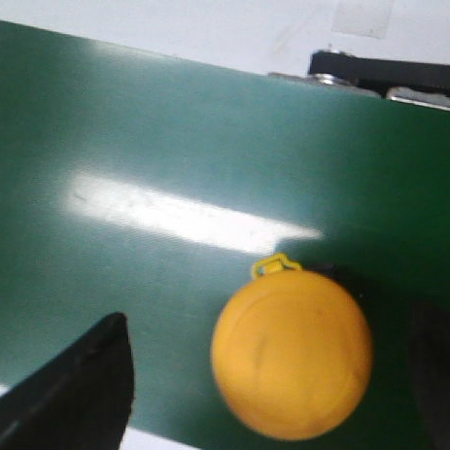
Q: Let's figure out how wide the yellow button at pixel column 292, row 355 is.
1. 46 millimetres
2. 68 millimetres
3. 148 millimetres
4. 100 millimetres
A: 1
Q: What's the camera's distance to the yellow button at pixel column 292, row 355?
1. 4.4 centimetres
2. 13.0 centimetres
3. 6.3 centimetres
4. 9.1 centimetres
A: 2
